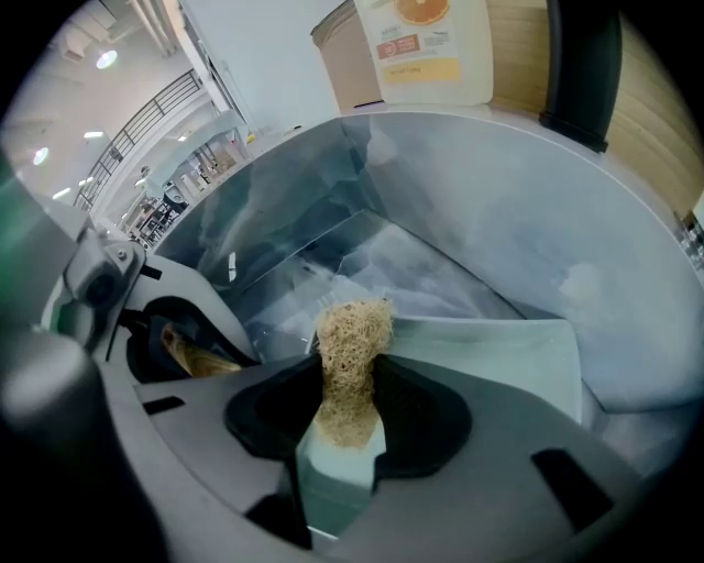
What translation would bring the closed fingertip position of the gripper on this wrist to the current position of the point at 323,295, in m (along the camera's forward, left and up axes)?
(0.074, 0.024, 0.032)

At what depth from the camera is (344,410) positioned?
0.09 meters

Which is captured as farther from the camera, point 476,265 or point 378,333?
point 476,265

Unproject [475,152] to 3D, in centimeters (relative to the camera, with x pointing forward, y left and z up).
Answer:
(7.2, -7.4, 7.5)

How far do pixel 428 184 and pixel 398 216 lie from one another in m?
0.07

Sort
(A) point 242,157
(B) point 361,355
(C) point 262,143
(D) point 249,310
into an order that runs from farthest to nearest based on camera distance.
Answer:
(A) point 242,157
(C) point 262,143
(D) point 249,310
(B) point 361,355

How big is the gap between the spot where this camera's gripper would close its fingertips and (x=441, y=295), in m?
0.11

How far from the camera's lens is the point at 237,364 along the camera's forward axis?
0.10 meters

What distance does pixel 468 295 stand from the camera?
5.53 inches

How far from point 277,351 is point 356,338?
11.0cm

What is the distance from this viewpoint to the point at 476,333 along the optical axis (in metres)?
0.10

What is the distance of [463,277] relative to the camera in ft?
0.50

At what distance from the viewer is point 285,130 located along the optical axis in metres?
0.62

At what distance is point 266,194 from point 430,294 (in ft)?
0.66

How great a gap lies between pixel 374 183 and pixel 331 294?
0.14 m

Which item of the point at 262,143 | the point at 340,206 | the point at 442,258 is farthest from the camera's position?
the point at 262,143

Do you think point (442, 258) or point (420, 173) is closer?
point (420, 173)

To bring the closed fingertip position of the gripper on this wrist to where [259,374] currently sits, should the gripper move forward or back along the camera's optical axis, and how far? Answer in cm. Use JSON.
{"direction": "back", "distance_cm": 4.7}

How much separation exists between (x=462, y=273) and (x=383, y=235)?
105mm

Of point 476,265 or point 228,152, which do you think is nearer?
point 476,265

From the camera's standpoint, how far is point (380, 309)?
0.10m

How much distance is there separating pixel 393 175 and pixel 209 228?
202 millimetres

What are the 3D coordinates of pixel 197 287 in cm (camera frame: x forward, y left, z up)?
(8.8, 10.4, -0.8)

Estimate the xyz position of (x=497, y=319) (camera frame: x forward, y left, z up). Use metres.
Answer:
(0.120, -0.132, -0.040)

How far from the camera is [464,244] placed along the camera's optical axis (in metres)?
0.13

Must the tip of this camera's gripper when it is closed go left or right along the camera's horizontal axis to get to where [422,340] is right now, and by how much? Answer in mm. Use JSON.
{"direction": "right", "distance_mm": 66}

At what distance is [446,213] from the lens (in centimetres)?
13.0
